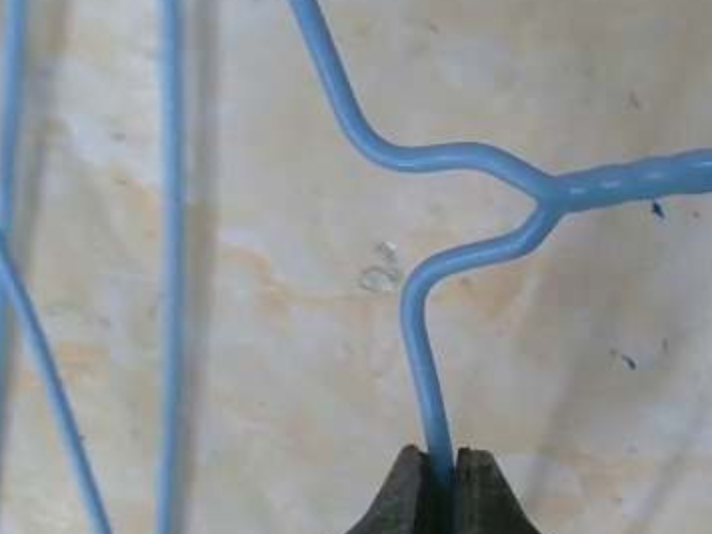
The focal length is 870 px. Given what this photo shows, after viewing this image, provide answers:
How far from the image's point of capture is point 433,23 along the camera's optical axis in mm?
179

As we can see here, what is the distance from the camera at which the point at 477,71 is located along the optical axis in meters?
0.179

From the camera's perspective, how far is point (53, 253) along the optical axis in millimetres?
226

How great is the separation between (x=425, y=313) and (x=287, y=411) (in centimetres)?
4.6

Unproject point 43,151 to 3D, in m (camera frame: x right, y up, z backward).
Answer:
(-0.072, 0.027, -0.218)

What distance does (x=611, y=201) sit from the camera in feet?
0.579

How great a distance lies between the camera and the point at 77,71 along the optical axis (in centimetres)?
20.9

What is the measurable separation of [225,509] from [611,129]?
14.0cm

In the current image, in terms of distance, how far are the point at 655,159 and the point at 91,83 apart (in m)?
0.126

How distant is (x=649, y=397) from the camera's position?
18.5 centimetres

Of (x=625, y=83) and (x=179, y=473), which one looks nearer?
(x=625, y=83)

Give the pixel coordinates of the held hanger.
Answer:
[671,173]

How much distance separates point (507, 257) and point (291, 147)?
5.3 cm

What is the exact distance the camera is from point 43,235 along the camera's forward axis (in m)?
0.226

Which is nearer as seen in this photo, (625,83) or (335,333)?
(625,83)

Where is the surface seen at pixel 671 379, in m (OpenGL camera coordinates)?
(0.069, -0.024, -0.182)

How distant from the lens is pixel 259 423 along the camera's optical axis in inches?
8.70

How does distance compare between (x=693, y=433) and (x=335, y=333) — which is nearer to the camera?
(x=693, y=433)
